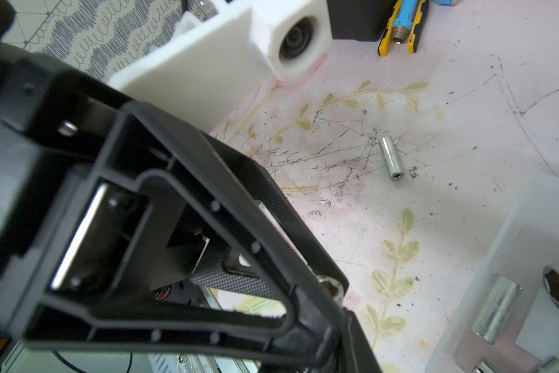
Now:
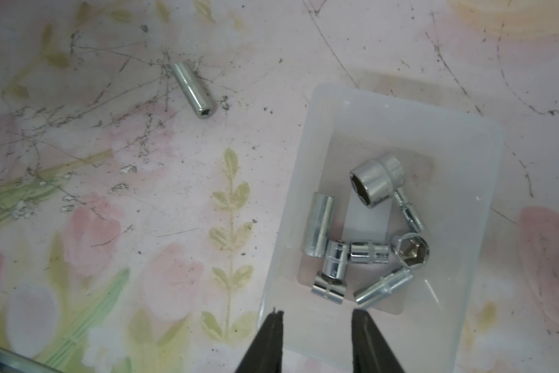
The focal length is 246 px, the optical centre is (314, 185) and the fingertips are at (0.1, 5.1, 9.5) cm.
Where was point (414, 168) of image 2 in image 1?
out of view
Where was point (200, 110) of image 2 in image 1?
[393, 173]
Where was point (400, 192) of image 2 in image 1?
out of view
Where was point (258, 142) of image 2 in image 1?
[437, 210]
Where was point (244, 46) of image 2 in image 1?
[441, 132]
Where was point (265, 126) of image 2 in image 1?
[447, 198]
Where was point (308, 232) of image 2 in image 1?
[480, 310]
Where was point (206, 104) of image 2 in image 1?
[399, 170]
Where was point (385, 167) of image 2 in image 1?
out of view
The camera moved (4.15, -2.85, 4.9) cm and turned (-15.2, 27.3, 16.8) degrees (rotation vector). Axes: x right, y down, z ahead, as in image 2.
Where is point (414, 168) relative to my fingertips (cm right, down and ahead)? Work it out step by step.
In image 1: out of view, so can't triangulate
Depth by eye ≈ 20.8 cm
Right of the camera = (x - centre x) × depth / focal length = (414 - 314) × 20.8 / 246 = 8.5 cm
Down from the camera = (y - centre y) × depth / focal length = (168 - 185) × 20.8 / 246 = -1.4 cm
From the fingertips = (right, down, depth) - fingertips = (8.5, -1.4, 20.8) - (0.1, 5.1, 9.5) = (8.4, -6.5, 11.3) cm
Between the fingers? no
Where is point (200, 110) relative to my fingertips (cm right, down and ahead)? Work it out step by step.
In image 1: (393, 173)
Lens distortion: small
Corrected for the turn = (393, 173) rotated by (15.2, -27.3, -16.8) degrees = (258, 100)
Shift in x = 258 - 200 = 58 px
Pixels from centre = 258 - 314 = -56 px
Depth = (focal length × move right - pixels from centre × move ahead) / shift = (246 × 4.15 - (-56) × 4.9) / 58 = (1020.9 - (-274.4)) / 58 = 1295.3 / 58 = 22.3 cm
Right of the camera ≈ -10.3 cm
Down from the camera ≈ -6.3 cm
From the fingertips = (right, down, depth) - fingertips = (-10.3, -6.3, 22.3) - (0.1, 5.1, 9.5) = (-10.4, -11.4, 12.8) cm
Between the fingers? no
